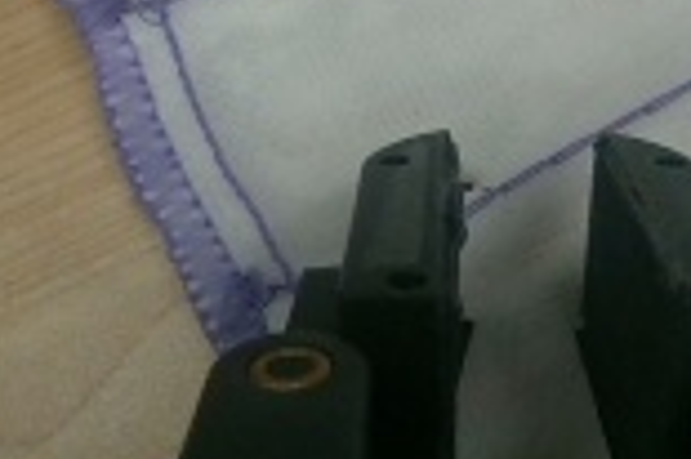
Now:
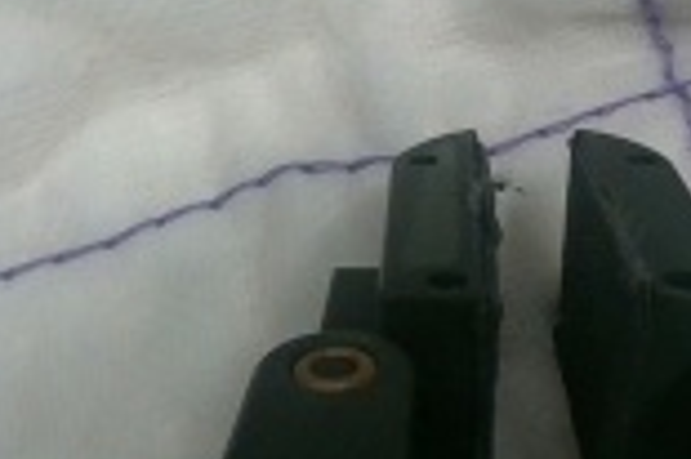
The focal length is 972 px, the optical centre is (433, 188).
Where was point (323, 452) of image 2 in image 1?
on the gripper
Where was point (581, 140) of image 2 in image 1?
on the gripper
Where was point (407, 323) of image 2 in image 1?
on the gripper
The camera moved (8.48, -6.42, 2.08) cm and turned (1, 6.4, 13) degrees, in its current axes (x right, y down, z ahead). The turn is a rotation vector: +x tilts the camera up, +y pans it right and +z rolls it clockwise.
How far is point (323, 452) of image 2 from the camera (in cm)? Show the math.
Same point in image 1: it moves with the camera, so can't triangulate
Estimated depth ≈ 6.1 cm
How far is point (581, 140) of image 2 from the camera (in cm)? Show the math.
Same point in image 1: it moves with the camera, so can't triangulate
Estimated depth ≈ 9.8 cm
